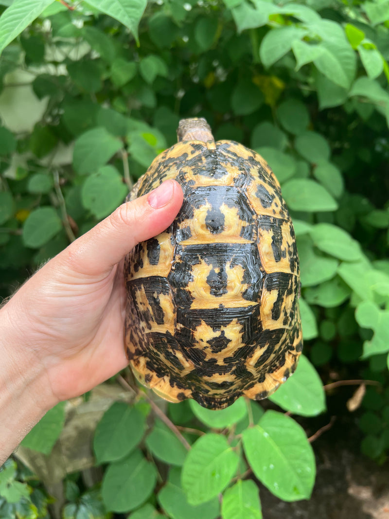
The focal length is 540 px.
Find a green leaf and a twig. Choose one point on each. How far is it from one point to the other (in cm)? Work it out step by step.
Green leaf: pixel (281, 456), depth ≈ 33.4 cm
Twig: pixel (157, 412), depth ≈ 40.6 cm
Gap across the image ≈ 8.2 cm
Depth gap = 40.6 − 33.4 = 7.2 cm
Total distance = √(gap across the image² + depth gap²) = √(8.2² + 7.2²) = 10.9 cm
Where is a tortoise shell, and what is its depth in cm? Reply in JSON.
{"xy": [214, 278], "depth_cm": 29.1}
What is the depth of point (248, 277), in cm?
29.5
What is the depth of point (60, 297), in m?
0.327
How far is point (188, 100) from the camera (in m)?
0.527
